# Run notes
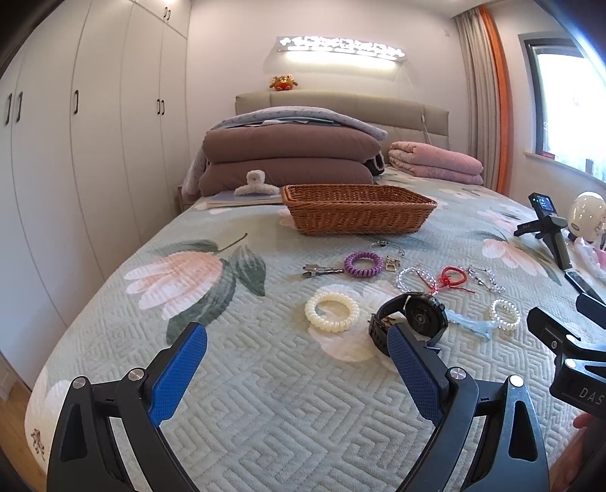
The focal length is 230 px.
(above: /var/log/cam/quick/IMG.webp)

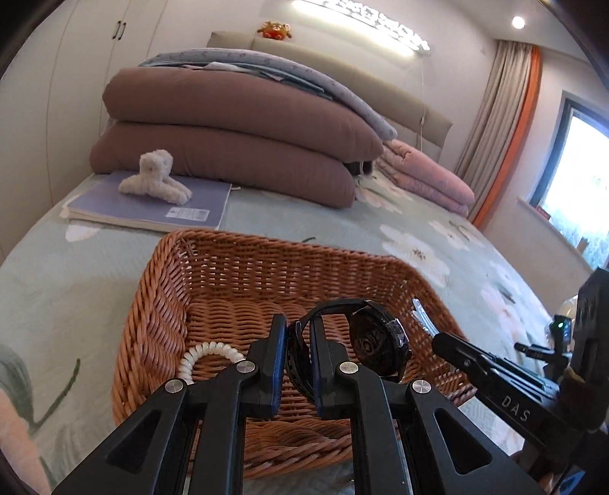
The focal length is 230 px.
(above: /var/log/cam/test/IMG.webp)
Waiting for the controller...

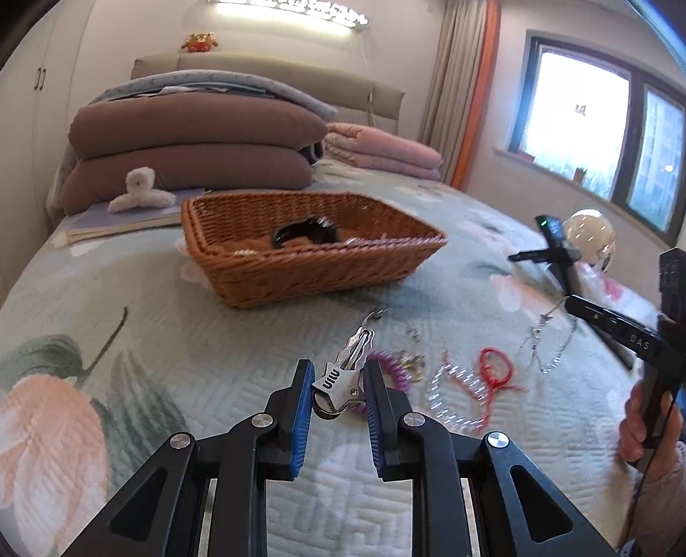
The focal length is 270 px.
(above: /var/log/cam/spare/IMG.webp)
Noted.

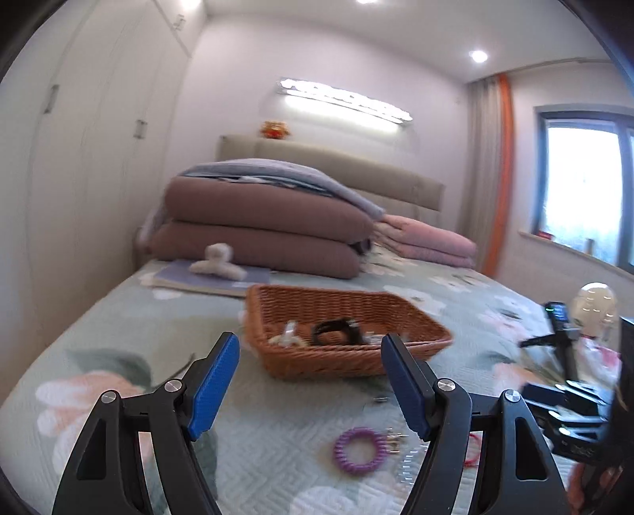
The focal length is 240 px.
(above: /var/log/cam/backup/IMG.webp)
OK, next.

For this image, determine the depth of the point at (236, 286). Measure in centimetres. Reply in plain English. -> The range from the camera to the point at (236, 286) is 49.3 cm.
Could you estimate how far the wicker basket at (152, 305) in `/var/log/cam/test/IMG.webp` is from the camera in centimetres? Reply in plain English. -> The wicker basket at (152, 305) in `/var/log/cam/test/IMG.webp` has a depth from the camera of 12.7 cm.
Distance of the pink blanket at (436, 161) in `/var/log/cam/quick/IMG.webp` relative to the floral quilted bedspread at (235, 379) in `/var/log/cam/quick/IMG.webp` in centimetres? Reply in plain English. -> Straight-line distance, the floral quilted bedspread at (235, 379) in `/var/log/cam/quick/IMG.webp` to the pink blanket at (436, 161) in `/var/log/cam/quick/IMG.webp`: 156.4 cm.
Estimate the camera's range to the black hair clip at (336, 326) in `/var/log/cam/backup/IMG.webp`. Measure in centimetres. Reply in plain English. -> Seen from the camera, the black hair clip at (336, 326) in `/var/log/cam/backup/IMG.webp` lies at a depth of 33.3 cm.
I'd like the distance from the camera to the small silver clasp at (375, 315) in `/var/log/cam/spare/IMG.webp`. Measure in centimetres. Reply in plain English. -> The distance between the lens and the small silver clasp at (375, 315) in `/var/log/cam/spare/IMG.webp` is 26.1 cm.
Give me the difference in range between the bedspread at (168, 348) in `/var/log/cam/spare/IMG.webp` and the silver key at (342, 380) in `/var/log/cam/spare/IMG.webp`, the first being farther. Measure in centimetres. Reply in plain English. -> The range offset of the bedspread at (168, 348) in `/var/log/cam/spare/IMG.webp` beyond the silver key at (342, 380) in `/var/log/cam/spare/IMG.webp` is 5.6 cm.
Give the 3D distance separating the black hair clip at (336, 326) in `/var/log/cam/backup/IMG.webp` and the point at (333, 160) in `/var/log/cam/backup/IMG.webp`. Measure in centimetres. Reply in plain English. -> The actual distance between the black hair clip at (336, 326) in `/var/log/cam/backup/IMG.webp` and the point at (333, 160) in `/var/log/cam/backup/IMG.webp` is close to 161.2 cm.
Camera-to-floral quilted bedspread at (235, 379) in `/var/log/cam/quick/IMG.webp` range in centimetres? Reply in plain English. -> Seen from the camera, the floral quilted bedspread at (235, 379) in `/var/log/cam/quick/IMG.webp` lies at a depth of 16.3 cm.
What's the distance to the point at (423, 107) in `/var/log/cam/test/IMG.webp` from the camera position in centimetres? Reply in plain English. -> The point at (423, 107) in `/var/log/cam/test/IMG.webp` has a depth from the camera of 131.2 cm.
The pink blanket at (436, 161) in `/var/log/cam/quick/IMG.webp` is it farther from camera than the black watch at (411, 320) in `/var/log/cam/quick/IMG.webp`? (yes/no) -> Yes.
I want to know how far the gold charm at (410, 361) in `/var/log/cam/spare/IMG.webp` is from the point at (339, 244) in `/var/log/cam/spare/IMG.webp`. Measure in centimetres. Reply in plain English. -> The point at (339, 244) in `/var/log/cam/spare/IMG.webp` lies at a distance from the gold charm at (410, 361) in `/var/log/cam/spare/IMG.webp` of about 11.4 cm.
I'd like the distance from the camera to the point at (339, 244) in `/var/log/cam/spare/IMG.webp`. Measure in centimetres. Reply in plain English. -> The point at (339, 244) in `/var/log/cam/spare/IMG.webp` is at a depth of 22.8 cm.
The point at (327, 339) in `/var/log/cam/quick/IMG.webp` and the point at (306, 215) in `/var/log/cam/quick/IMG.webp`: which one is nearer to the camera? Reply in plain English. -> Looking at the point at (327, 339) in `/var/log/cam/quick/IMG.webp` and the point at (306, 215) in `/var/log/cam/quick/IMG.webp`, what sits nearer the lens is the point at (327, 339) in `/var/log/cam/quick/IMG.webp`.
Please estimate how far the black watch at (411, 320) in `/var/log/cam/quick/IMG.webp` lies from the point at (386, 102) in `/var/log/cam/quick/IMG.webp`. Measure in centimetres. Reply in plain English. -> Measured in 3D, the distance from the black watch at (411, 320) in `/var/log/cam/quick/IMG.webp` to the point at (386, 102) in `/var/log/cam/quick/IMG.webp` is 199.9 cm.
